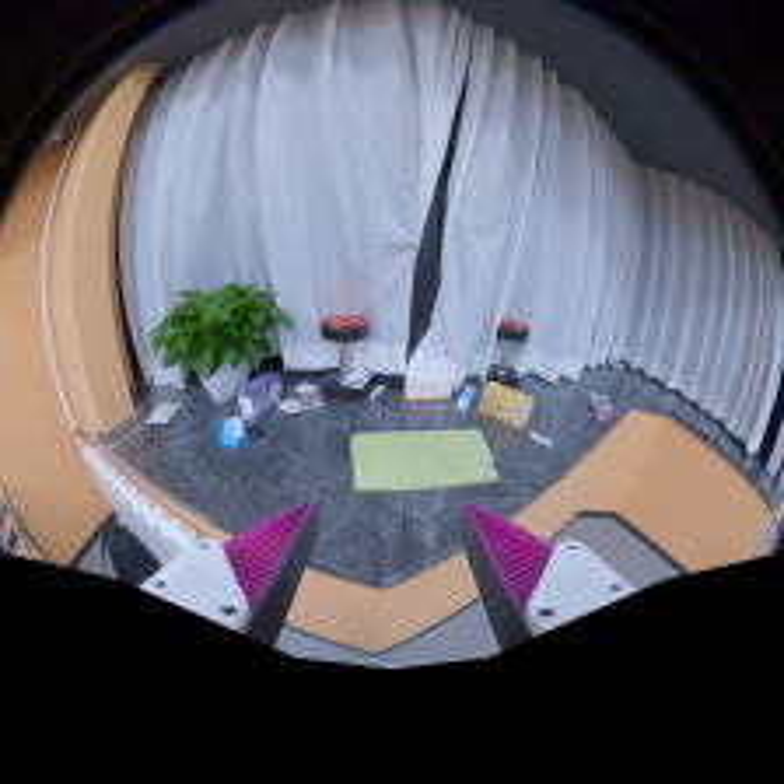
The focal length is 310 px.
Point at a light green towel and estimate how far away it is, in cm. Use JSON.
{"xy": [425, 460], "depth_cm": 77.3}
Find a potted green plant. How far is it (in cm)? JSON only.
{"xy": [222, 334], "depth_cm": 78.8}
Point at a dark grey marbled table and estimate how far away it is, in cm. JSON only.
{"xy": [334, 519], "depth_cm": 60.4}
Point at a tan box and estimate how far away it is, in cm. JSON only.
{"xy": [509, 404], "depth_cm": 95.8}
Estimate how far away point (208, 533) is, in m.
0.57
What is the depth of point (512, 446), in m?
0.87
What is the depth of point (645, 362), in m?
1.57
